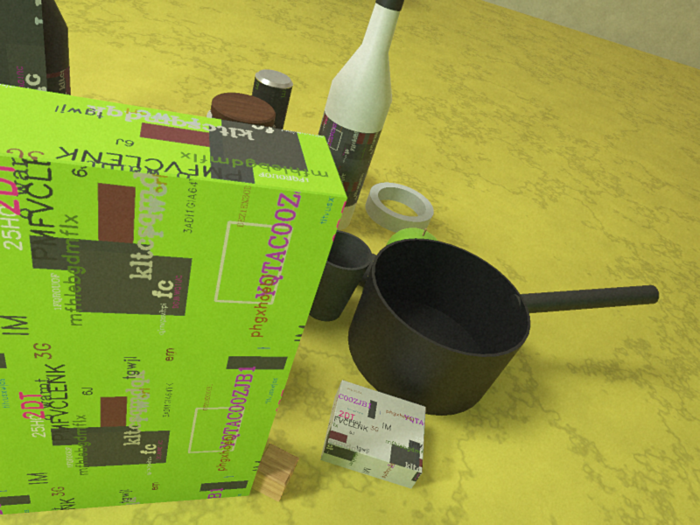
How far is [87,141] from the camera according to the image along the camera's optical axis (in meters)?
0.221

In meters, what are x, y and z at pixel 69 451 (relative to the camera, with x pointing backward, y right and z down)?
(-0.329, -0.174, 0.117)

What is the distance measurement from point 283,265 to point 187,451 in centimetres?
17.2

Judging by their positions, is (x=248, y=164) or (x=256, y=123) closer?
(x=248, y=164)

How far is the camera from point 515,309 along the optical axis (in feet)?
1.857

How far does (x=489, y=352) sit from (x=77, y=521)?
1.393 ft

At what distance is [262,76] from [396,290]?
1.138ft

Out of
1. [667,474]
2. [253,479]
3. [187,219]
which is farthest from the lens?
[667,474]

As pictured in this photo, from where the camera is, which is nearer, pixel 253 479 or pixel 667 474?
pixel 253 479

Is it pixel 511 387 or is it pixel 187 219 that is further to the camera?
pixel 511 387

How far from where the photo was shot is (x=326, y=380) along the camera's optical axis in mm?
527

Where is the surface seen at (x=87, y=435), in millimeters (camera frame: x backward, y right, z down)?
(-322, -160, 105)

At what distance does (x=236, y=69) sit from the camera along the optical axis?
1.064 m

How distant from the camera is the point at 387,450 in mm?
451

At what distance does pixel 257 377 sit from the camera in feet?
1.051

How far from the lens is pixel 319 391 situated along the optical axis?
0.514 meters

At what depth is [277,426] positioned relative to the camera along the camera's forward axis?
18.56 inches

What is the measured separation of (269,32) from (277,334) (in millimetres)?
1178

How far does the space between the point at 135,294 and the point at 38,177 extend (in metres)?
0.072

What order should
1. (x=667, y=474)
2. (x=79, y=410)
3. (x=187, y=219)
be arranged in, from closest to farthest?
(x=187, y=219)
(x=79, y=410)
(x=667, y=474)

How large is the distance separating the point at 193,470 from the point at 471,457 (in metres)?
0.263

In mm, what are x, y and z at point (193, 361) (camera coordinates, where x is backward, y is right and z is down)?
(-299, -88, 56)

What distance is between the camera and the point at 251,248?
0.834 ft
